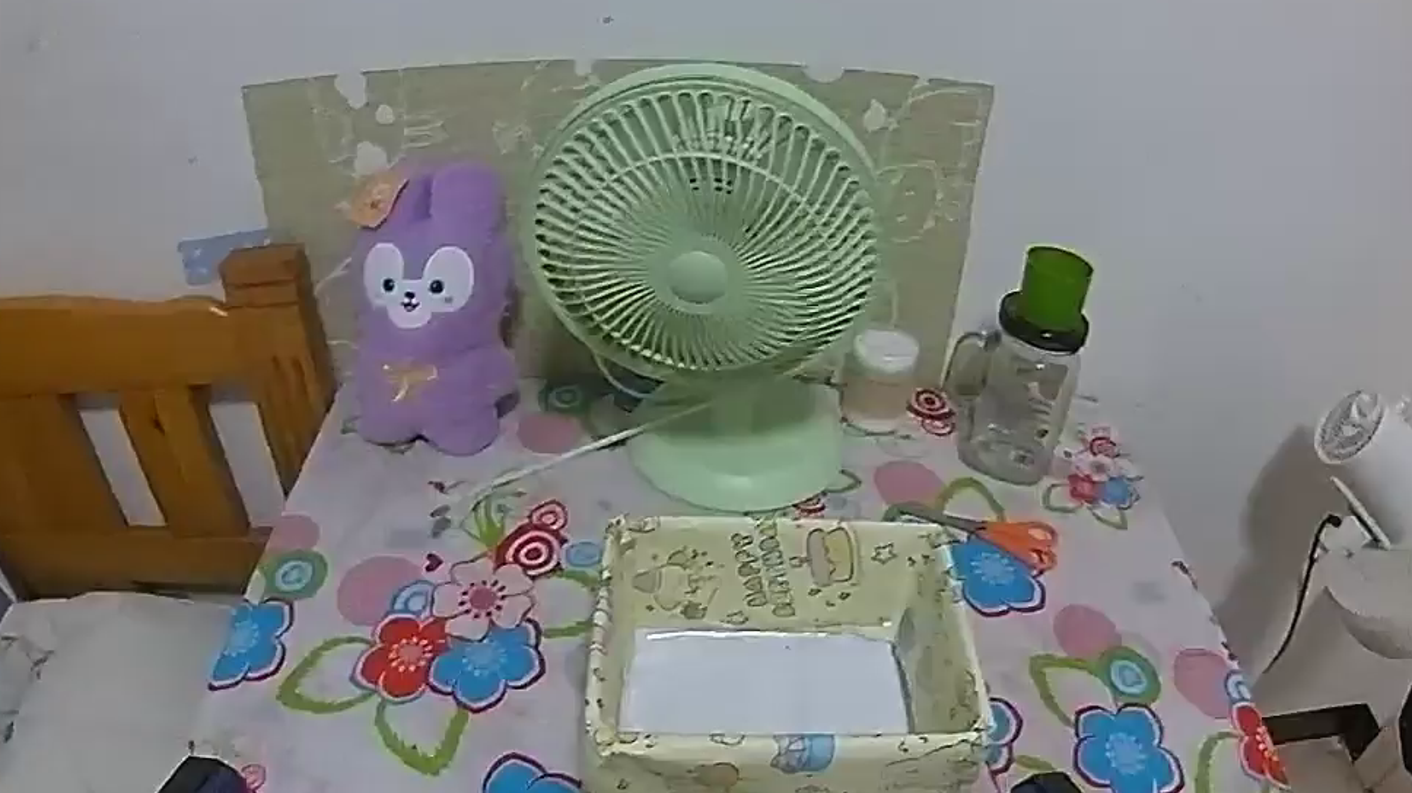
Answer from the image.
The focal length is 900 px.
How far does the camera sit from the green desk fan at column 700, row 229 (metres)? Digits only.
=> 0.48
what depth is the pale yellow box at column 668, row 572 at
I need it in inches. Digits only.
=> 21
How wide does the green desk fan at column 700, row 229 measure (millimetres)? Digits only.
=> 211
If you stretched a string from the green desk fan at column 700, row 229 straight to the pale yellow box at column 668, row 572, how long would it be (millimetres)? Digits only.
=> 200
